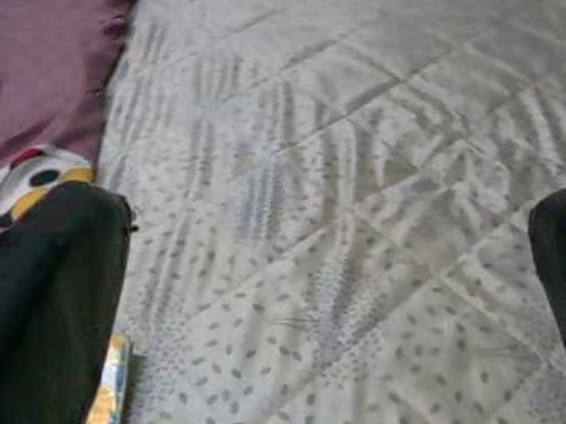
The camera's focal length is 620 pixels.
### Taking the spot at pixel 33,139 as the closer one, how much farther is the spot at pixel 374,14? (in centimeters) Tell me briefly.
Close to 19.2 centimetres.

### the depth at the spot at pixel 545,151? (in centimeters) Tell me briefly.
58.6 centimetres, roughly.

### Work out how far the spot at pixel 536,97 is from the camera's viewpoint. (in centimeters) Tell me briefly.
Close to 64.0 centimetres.

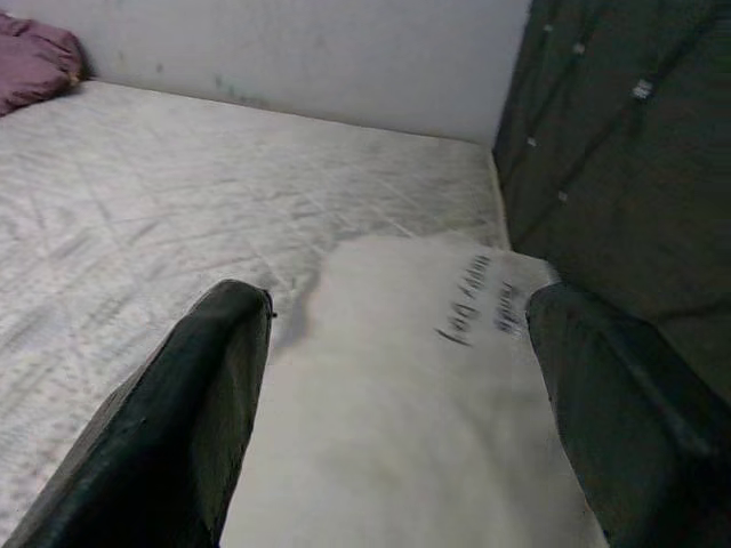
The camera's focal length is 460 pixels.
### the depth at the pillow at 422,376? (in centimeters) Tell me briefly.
36.8 centimetres, roughly.

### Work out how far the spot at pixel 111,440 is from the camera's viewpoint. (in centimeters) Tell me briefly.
Close to 5.7 centimetres.

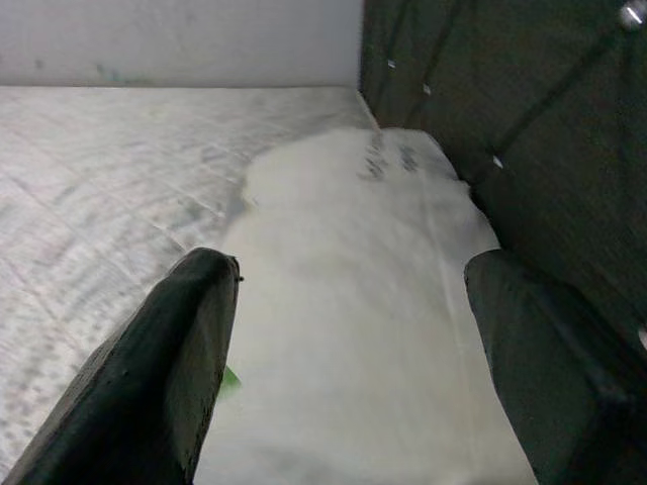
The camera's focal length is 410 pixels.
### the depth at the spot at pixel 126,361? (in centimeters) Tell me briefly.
6.0 centimetres, roughly.

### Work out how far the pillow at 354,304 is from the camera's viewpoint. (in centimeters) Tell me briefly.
Close to 29.5 centimetres.

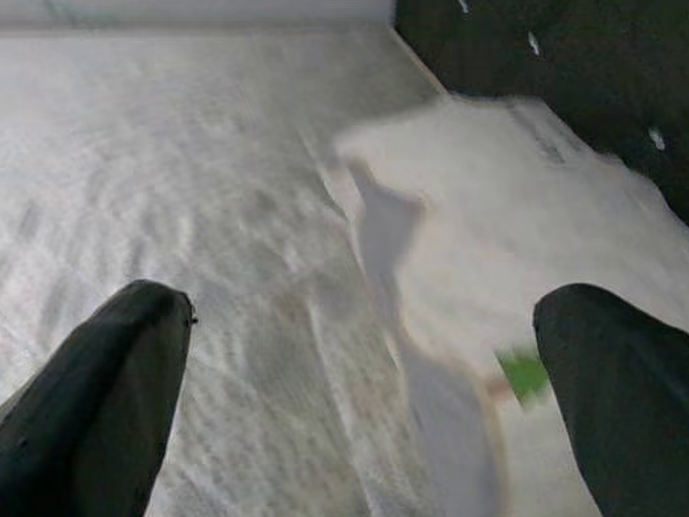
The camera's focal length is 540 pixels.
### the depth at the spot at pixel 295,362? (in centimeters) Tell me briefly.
54.4 centimetres, roughly.

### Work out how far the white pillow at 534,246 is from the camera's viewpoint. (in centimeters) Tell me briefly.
Close to 44.1 centimetres.

